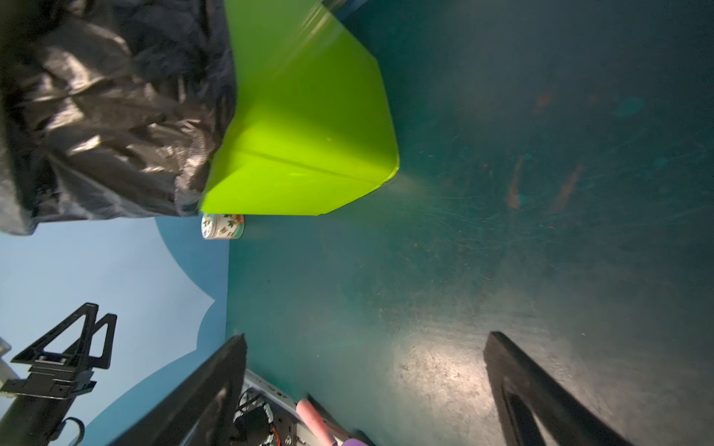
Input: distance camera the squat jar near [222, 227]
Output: Roughly 68.7cm
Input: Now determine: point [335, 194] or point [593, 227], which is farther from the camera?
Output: Point [335, 194]
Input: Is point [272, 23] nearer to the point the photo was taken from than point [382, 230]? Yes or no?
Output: Yes
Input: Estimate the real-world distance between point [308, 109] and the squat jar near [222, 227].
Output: Roughly 55.0cm
